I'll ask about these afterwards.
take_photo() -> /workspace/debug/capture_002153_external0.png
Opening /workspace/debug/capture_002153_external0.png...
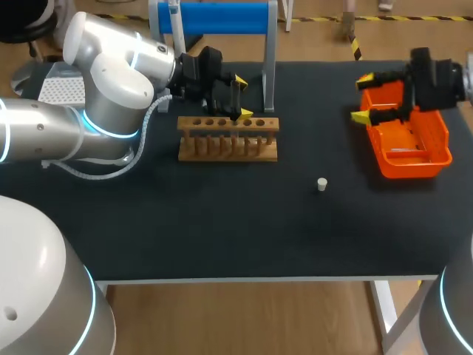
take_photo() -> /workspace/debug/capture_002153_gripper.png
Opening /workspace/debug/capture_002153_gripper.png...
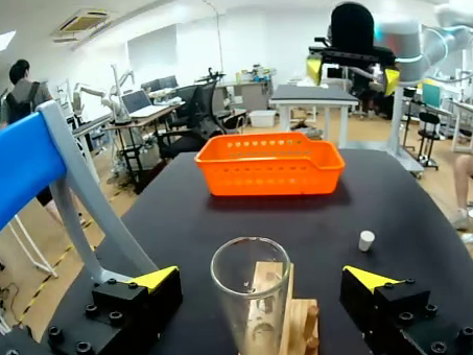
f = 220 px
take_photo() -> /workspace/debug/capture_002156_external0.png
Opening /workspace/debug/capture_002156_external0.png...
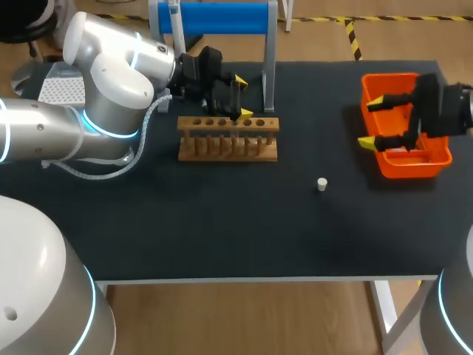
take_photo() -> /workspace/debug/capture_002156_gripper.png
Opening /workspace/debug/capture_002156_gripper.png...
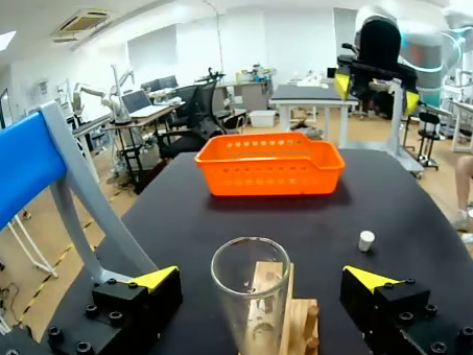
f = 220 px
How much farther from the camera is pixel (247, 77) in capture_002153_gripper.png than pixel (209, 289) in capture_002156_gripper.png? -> 3.50 meters.
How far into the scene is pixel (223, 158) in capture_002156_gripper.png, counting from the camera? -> 0.56 meters.
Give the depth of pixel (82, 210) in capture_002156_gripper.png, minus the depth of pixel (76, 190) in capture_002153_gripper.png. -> 1.86 meters.
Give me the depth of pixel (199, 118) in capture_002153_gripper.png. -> 1.84 meters.
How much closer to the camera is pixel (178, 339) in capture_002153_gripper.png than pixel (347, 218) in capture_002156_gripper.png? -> 0.15 meters.
